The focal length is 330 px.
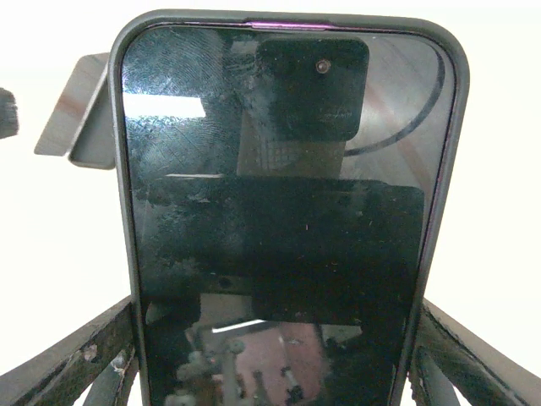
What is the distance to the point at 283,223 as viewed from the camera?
0.252 ft

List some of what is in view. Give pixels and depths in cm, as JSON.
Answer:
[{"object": "phone", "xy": [279, 211], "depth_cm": 7.6}]

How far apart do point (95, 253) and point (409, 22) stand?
31.6 cm

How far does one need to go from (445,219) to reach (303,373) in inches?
6.29

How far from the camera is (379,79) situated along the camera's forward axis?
68 millimetres

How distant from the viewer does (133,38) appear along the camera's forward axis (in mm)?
67

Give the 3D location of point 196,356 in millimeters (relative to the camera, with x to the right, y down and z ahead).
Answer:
(-19, 41, 88)

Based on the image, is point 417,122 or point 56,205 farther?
point 56,205

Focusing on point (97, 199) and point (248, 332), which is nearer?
point (248, 332)

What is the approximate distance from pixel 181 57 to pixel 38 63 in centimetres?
56.3

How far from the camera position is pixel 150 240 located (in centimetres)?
8.0

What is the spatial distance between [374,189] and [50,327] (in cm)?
32.7

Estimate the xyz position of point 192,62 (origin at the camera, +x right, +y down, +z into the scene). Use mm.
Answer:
(-16, -29, 68)

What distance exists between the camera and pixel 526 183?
0.650 feet

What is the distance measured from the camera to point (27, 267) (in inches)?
13.08

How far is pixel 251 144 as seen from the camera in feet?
0.237

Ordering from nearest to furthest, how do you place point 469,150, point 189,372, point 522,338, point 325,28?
point 325,28, point 189,372, point 522,338, point 469,150

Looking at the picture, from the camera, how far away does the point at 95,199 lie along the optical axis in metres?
0.333
